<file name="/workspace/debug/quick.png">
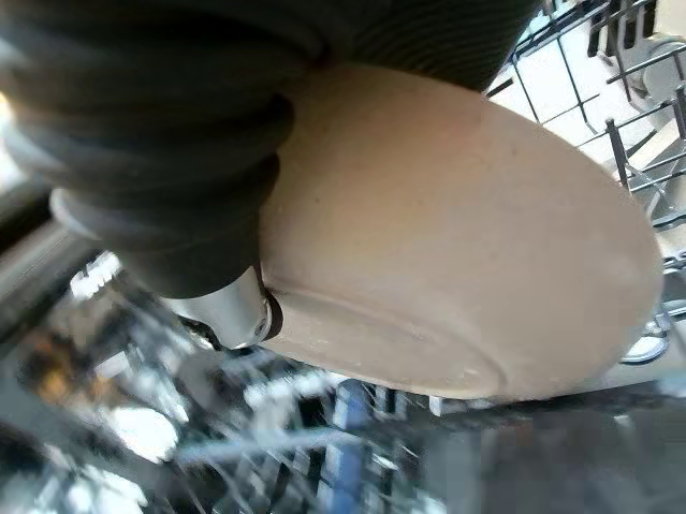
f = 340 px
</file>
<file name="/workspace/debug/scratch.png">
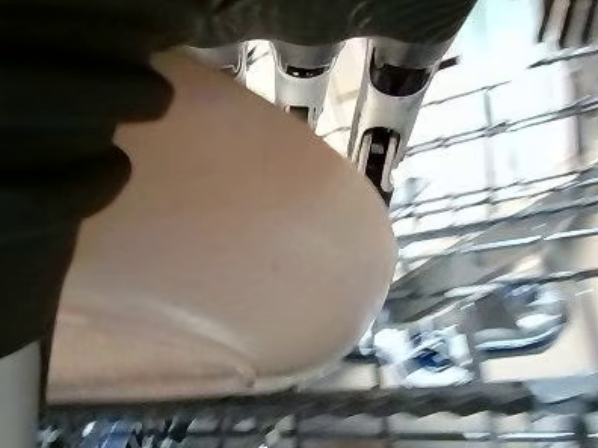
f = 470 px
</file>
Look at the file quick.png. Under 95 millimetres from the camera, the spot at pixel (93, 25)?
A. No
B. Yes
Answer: B.
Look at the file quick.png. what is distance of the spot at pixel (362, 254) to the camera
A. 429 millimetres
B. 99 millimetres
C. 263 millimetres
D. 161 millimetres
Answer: B.
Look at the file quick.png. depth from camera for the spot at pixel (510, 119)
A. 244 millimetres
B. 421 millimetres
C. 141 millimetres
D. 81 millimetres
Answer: D.
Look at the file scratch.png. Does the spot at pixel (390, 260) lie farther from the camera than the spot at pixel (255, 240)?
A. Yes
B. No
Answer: A.
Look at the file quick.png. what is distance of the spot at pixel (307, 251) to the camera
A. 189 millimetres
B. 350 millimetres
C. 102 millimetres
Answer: C.
